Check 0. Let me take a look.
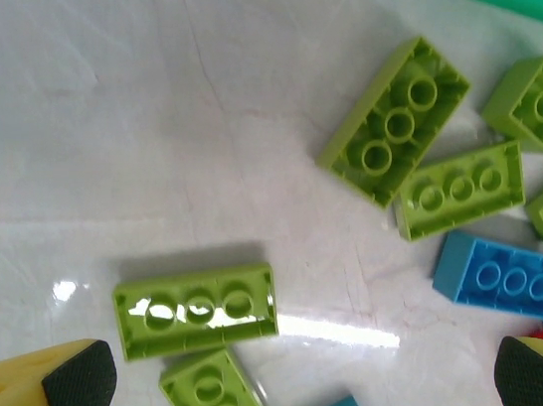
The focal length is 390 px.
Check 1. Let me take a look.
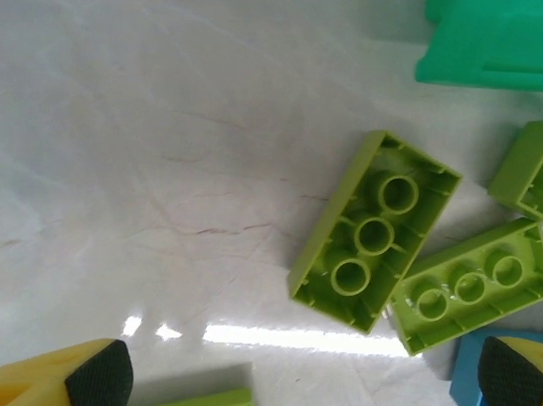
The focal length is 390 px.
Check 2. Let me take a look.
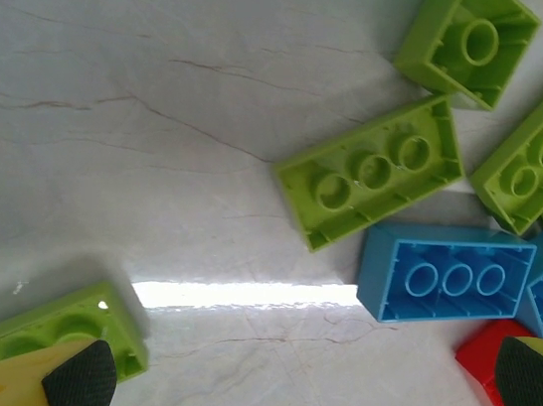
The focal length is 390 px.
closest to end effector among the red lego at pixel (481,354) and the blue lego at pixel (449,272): the blue lego
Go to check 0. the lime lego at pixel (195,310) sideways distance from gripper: left: 0.05 m
